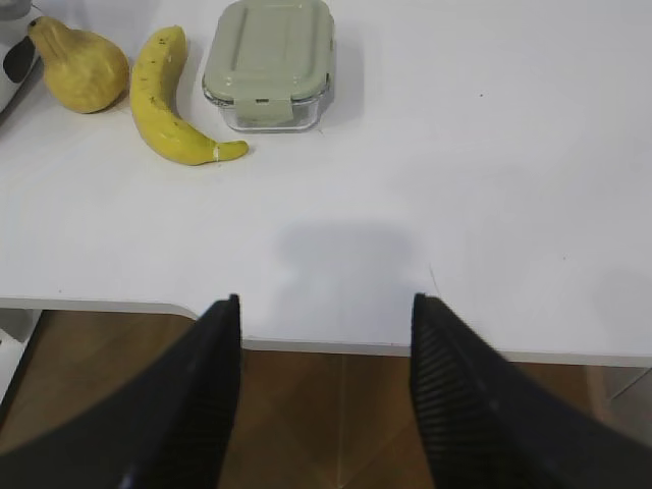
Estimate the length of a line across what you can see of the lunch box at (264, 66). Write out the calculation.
Real span ≈ 10.7 cm
Edges: (205, 66), (334, 66)
Span in the image = 334 − 205 = 129 px
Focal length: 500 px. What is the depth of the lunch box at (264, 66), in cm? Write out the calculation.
Distance = focal length × real span / span in the image = 500 × 10.7 / 129 = 41.5 cm
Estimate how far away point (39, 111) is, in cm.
47.9
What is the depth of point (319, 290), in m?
0.357
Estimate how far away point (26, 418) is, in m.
1.143
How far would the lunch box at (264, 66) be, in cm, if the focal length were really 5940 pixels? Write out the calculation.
Distance = focal length × real span / span in the image = 5940 × 10.7 / 129 = 492.7 cm
